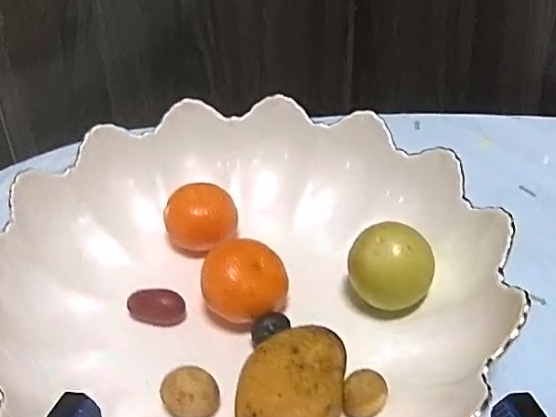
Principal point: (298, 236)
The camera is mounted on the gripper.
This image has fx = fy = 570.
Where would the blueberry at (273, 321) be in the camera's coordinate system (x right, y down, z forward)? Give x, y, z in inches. (-0.4, 1.5, 11.4)
